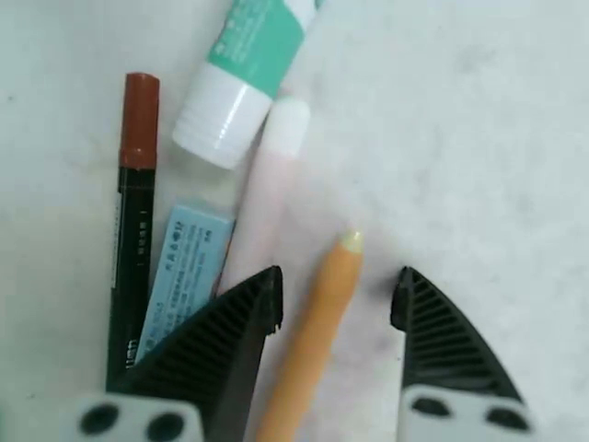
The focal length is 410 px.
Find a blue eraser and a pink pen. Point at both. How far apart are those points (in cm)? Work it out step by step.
Blue eraser: pixel (183, 267), depth ≈ 13.3 cm
Pink pen: pixel (263, 193), depth ≈ 13.3 cm
Difference across the image ≈ 3.5 cm
Depth difference = 13.3 − 13.3 = 0.0 cm
Distance = √(difference across the image² + depth difference²) = √(3.5² + 0.0²) = 3.5 cm
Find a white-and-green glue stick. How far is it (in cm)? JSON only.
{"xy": [239, 82], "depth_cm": 11.8}
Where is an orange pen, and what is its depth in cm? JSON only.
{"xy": [317, 321], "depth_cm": 13.9}
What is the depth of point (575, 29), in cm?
12.4
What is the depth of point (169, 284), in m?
0.134
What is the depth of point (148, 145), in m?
0.132
